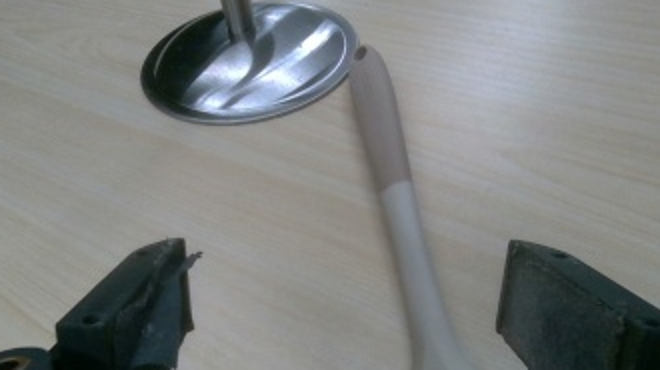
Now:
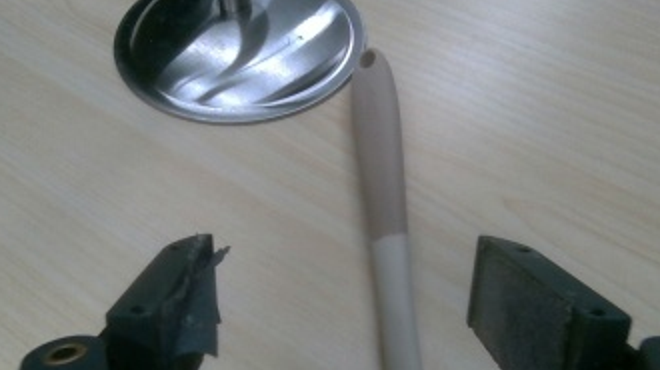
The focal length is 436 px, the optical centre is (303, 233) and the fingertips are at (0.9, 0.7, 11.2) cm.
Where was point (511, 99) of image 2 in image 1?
[509, 74]
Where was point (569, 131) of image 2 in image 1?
[569, 92]
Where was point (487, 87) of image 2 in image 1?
[485, 68]
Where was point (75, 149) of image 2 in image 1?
[113, 158]
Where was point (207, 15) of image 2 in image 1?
[220, 42]
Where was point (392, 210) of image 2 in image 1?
[394, 164]
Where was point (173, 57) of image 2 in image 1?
[193, 77]
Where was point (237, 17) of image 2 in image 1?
[244, 37]
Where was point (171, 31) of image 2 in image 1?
[188, 56]
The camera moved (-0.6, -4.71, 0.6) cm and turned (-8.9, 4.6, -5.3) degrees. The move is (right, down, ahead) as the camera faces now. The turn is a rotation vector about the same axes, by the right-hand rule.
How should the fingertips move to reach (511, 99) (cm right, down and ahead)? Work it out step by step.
In image 1: (509, 74)
Lens distortion: small
Corrected for the turn = (509, 74) rotated by (8.9, -4.6, 5.3) degrees = (497, 19)
Disparity in y = 19 - 99 = -80 px
Pixels from centre = 19 - 233 = -214 px
Depth = (focal length × move down - pixels from centre × move ahead) / disparity = (436 × (-4.71) - (-214) × 0.6) / (-80) = (-2053.56 - (-128.4)) / (-80) = -1925.16 / (-80) = 24.1 cm
Right of the camera = (x - centre x) × depth / focal length = (511 - 303) × 24.1 / 436 = 11.5 cm
Down from the camera = (y - centre y) × depth / focal length = (99 - 233) × 24.1 / 436 = -7.4 cm
From the fingertips = (right, down, depth) - fingertips = (11.5, -7.4, 24.1) - (0.9, 0.7, 11.2) = (10.6, -8.1, 12.9) cm
Would the fingertips close on that exact spot? no
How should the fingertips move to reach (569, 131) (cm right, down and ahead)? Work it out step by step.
In image 1: (569, 92)
Lens distortion: small
Corrected for the turn = (569, 92) rotated by (8.9, -4.6, 5.3) degrees = (552, 46)
Disparity in y = 46 - 131 = -85 px
Pixels from centre = 46 - 233 = -187 px
Depth = (focal length × move down - pixels from centre × move ahead) / disparity = (436 × (-4.71) - (-187) × 0.6) / (-85) = (-2053.56 - (-112.2)) / (-85) = -1941.36 / (-85) = 22.8 cm
Right of the camera = (x - centre x) × depth / focal length = (569 - 303) × 22.8 / 436 = 13.9 cm
Down from the camera = (y - centre y) × depth / focal length = (131 - 233) × 22.8 / 436 = -5.3 cm
From the fingertips = (right, down, depth) - fingertips = (13.9, -5.3, 22.8) - (0.9, 0.7, 11.2) = (13.0, -6.0, 11.6) cm
Would the fingertips close on that exact spot? no
